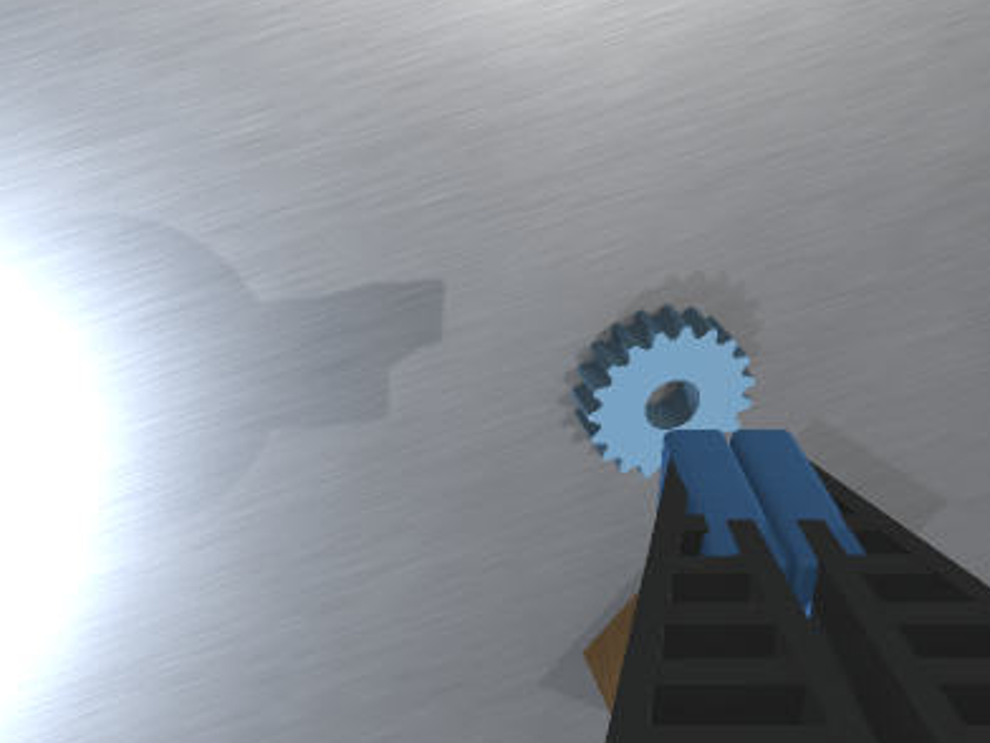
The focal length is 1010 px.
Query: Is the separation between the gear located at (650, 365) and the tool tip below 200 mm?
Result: yes
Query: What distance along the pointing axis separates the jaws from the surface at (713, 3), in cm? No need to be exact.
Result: 7 cm
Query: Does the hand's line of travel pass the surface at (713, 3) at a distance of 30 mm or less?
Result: no
